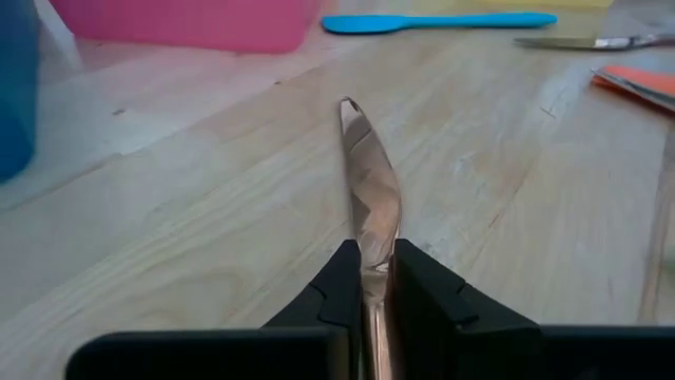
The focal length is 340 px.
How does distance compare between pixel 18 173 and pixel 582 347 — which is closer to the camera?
pixel 582 347

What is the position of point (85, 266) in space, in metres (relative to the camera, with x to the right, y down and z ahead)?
(-0.093, 0.027, 0.124)

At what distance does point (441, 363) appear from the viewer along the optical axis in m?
0.064

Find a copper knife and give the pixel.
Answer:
(368, 195)

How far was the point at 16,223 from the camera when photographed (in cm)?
13.6

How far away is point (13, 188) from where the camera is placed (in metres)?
0.150

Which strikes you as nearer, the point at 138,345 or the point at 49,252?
the point at 138,345

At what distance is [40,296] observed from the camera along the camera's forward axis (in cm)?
11.5

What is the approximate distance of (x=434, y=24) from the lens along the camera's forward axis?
1.036 ft

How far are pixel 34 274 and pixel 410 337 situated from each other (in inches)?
5.22

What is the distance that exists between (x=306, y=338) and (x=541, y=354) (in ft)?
0.083

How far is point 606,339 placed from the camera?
35 mm

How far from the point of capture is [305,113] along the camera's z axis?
0.204 meters

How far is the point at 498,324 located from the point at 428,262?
0.030 metres

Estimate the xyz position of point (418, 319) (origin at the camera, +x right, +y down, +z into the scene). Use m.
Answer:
(0.017, 0.028, 0.075)

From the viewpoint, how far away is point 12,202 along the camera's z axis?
0.144m

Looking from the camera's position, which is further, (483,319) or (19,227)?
(19,227)
